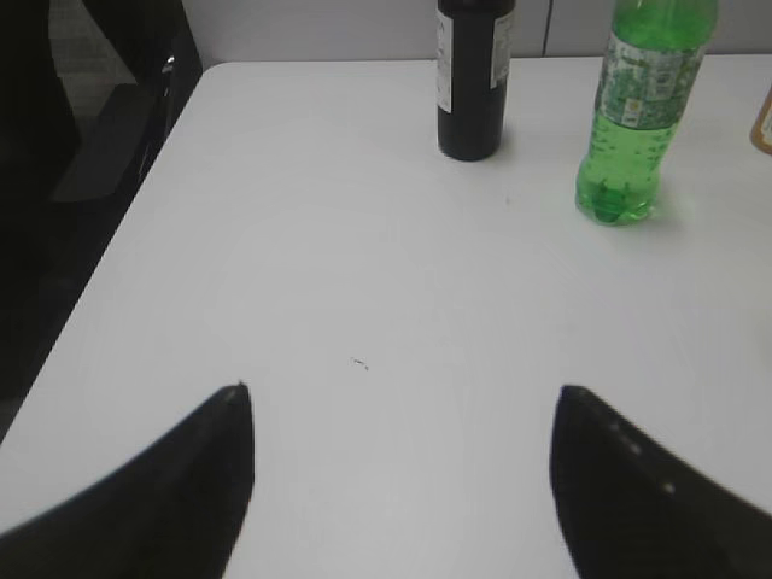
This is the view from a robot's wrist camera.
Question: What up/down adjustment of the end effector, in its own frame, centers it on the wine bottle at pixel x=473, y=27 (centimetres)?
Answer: 8.8 centimetres up

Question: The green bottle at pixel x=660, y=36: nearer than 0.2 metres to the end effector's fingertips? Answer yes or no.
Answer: no

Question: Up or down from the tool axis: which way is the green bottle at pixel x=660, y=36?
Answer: up

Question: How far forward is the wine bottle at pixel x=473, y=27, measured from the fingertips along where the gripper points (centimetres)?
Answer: 37.3 centimetres

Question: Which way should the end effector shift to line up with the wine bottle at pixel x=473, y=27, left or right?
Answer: right

